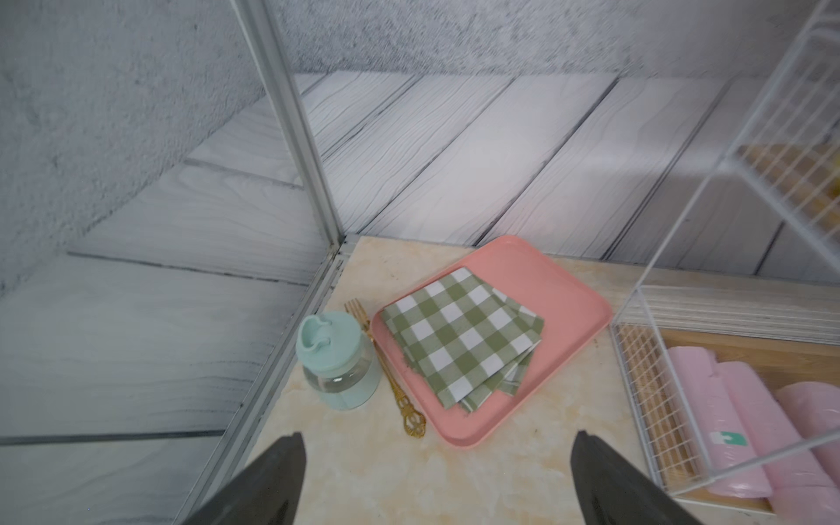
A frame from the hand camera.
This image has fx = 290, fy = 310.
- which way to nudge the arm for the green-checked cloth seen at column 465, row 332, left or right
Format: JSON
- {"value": "right"}
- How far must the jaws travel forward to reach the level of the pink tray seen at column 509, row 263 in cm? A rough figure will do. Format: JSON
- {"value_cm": 39}
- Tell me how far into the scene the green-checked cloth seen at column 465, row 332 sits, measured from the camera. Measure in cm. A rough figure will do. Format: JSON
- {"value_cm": 40}
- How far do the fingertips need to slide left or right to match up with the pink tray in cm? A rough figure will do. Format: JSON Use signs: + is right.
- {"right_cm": 13}
